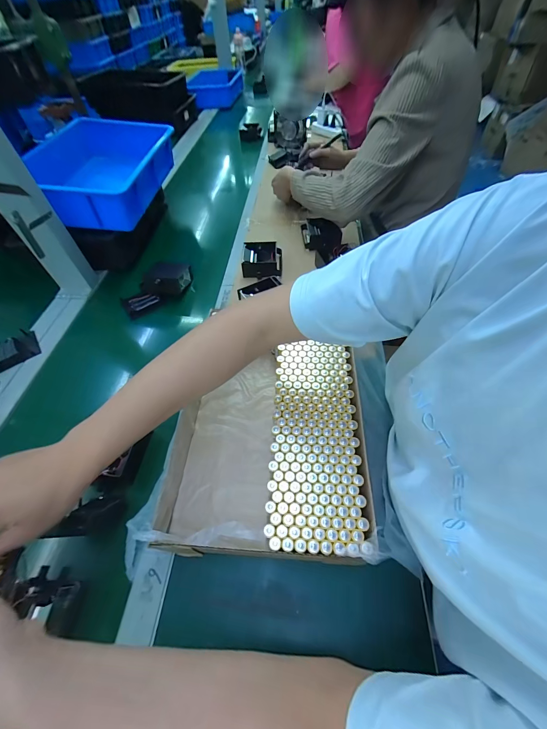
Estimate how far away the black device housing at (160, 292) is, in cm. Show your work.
Edge pixels: (121, 302), (191, 270)
Physical size ≈ 17.0 cm
Apparent size = √((191 − 121)² + (302 − 270)²) = 77 px
Focal length ≈ 290 px
Depth = focal length × physical size ÷ apparent size = 290 × 17.0 ÷ 77 = 64.0 cm
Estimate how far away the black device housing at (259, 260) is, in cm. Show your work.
Edge pixels: (241, 261), (282, 261)
Physical size ≈ 9.4 cm
Apparent size = 282 − 241 = 41 px
Depth = focal length × physical size ÷ apparent size = 290 × 9.4 ÷ 41 = 66.5 cm
